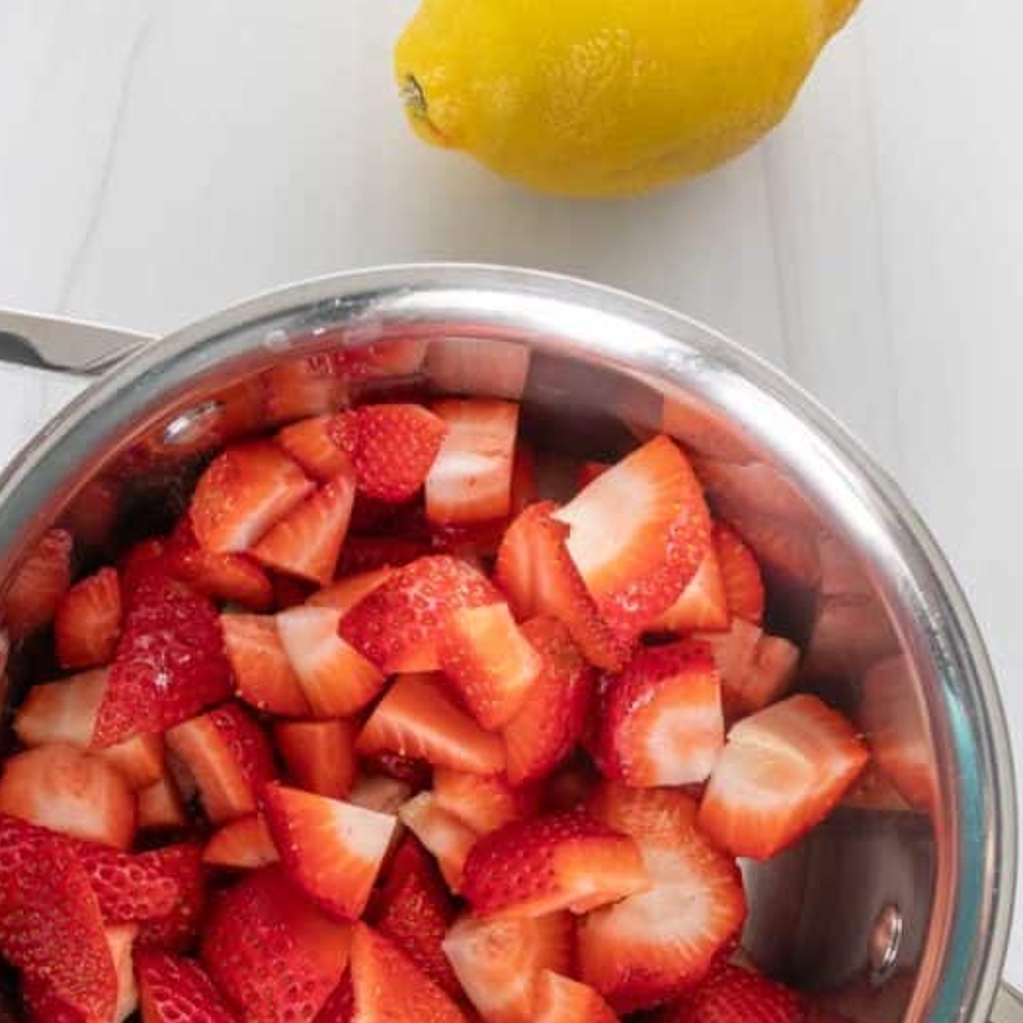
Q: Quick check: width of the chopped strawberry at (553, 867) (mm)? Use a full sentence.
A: The width of the chopped strawberry at (553, 867) is 16 mm.
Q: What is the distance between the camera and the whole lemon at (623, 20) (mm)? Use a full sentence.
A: The range from the camera to the whole lemon at (623, 20) is 528 mm.
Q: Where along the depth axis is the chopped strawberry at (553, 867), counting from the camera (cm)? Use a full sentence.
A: The range from the camera to the chopped strawberry at (553, 867) is 52.4 cm.
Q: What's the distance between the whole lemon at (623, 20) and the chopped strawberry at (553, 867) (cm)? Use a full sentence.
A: The chopped strawberry at (553, 867) lies at a distance from the whole lemon at (623, 20) of about 14.9 cm.
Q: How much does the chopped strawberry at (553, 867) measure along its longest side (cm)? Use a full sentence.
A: The real-world length of the chopped strawberry at (553, 867) comes to approximately 3.1 cm.
